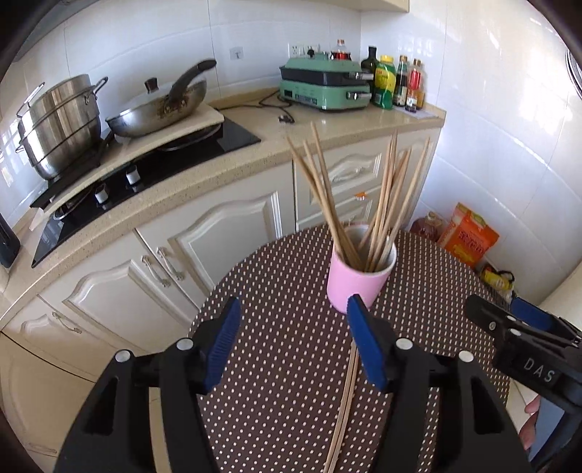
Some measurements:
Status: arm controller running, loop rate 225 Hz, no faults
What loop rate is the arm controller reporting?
It reports 225 Hz.
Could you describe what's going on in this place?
This is a kitchen corner with white cabinets, a beige counter and a black stove holding metal cookware, while bottles and a green appliance sit further along. In front is a brown polka-dot surface with a pink container full of thin sticks, a couple of loose sticks and some packets. Black gripper parts reach in from the bottom and right edges.
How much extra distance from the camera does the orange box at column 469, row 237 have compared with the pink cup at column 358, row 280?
589 mm.
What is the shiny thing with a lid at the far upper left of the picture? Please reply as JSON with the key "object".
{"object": "metal cooking pot"}
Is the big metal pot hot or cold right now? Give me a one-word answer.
Unknown
